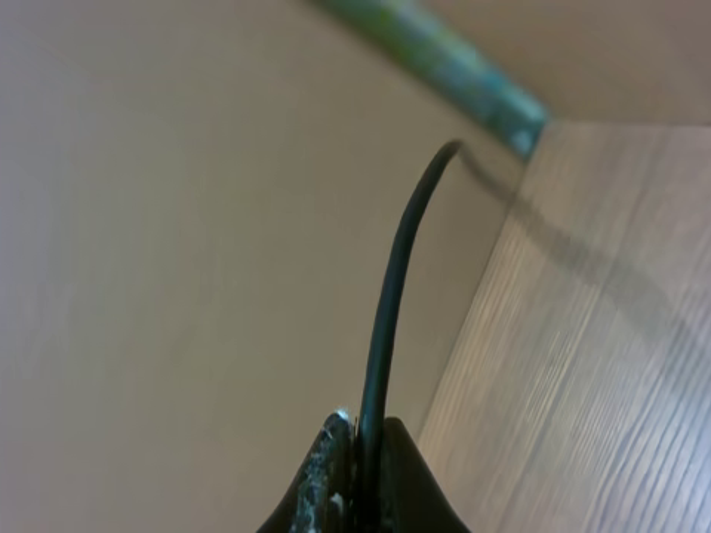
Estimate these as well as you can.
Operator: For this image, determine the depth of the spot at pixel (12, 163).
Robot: 383 millimetres
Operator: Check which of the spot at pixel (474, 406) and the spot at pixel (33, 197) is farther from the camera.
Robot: The spot at pixel (474, 406)
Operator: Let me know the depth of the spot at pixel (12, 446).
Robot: 430 millimetres
